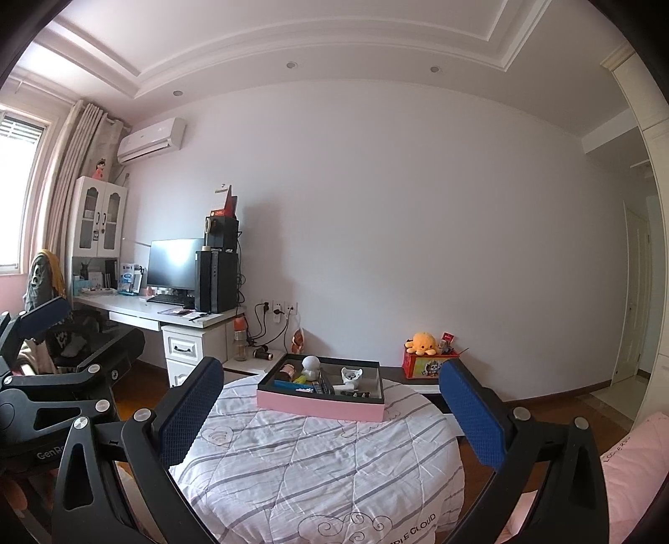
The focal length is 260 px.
How far back from the lens is the spot at pixel x=154, y=166? Around 1.81 m
How far do you reckon the spot at pixel x=178, y=108 is from the spot at pixel x=495, y=260? Around 3.10 m
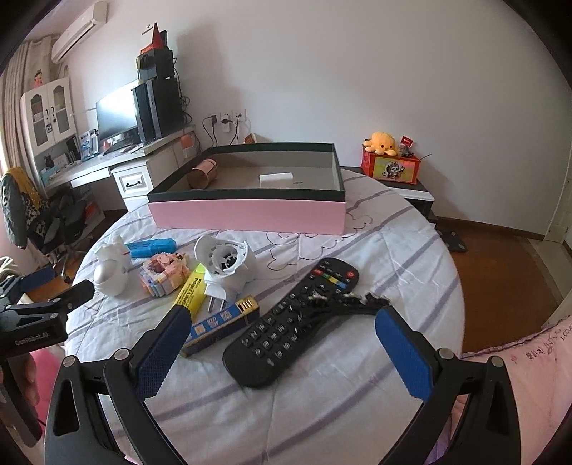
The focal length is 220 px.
How far back from the lens is the spot at pixel x=219, y=401? Around 0.12 m
How far do you reckon the spot at pixel x=172, y=144 is from the spot at pixel x=180, y=89? Around 0.45 m
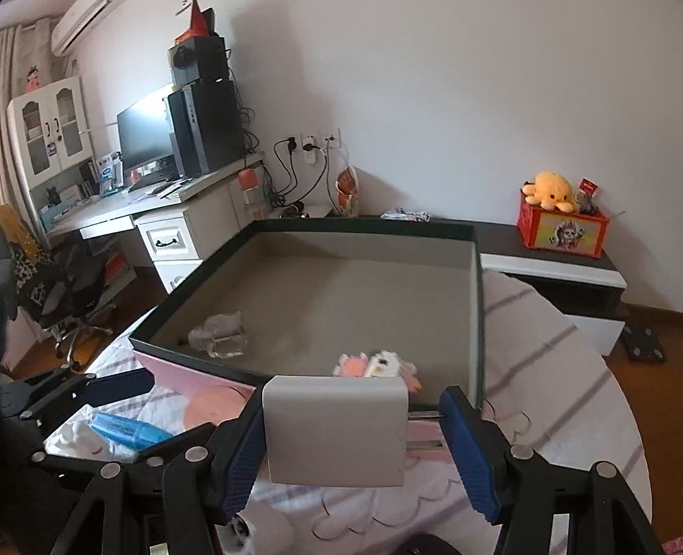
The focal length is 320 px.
How far back from the lens is the spot at pixel x=212, y=184? Around 1.08 m
How far do you reckon the spot at pixel x=212, y=184 is from the spot at pixel x=411, y=237? Around 0.98 m
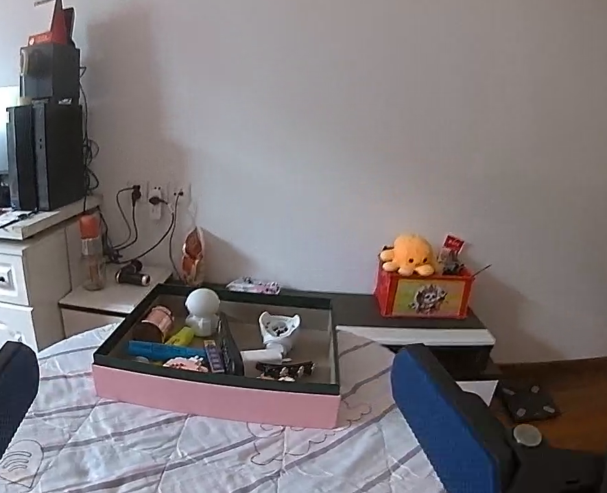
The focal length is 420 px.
How far back from the lens is the spot at pixel x=199, y=42? Around 1.39 m
How far do you reckon the spot at pixel x=221, y=454 is from the spot at pixel x=52, y=393? Around 0.22 m
